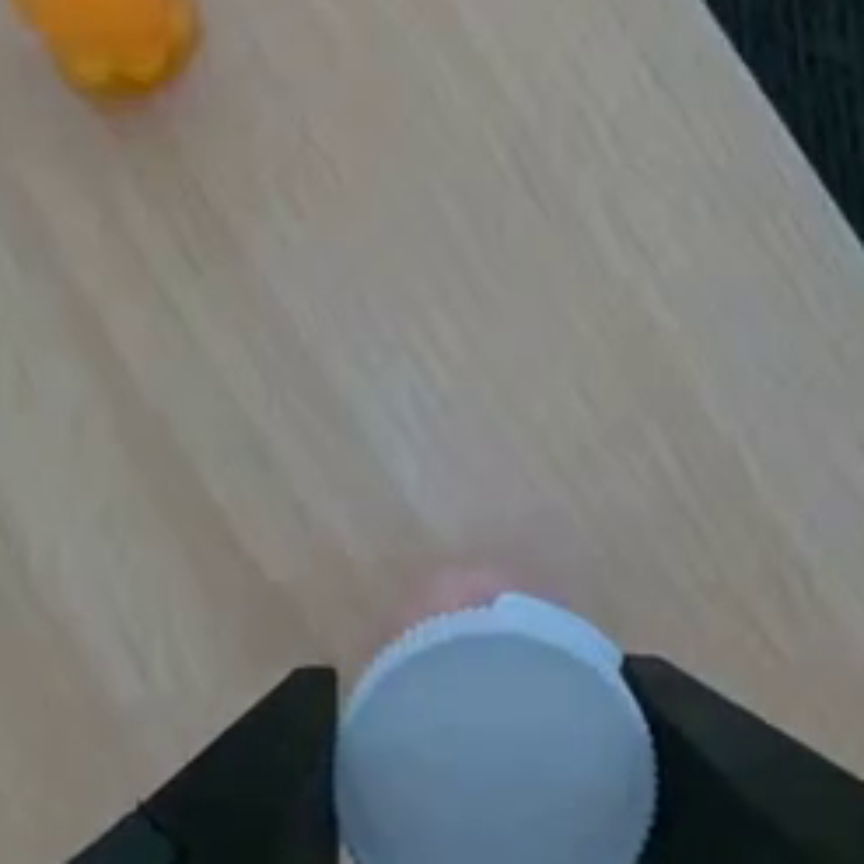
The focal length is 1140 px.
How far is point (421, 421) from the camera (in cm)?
15.3
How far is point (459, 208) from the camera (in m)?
0.155
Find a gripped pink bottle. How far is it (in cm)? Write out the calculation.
Pixel: (494, 774)
Edge pixels: (360, 680), (642, 856)
Span in the image = √((642 - 360)² + (856 - 680)²) = 332 px
Physical span ≈ 2.6 cm
Distance from the camera = focal length × physical span / span in the image = 1140 × 2.6 / 332 = 8.9 cm
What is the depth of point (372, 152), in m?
0.157
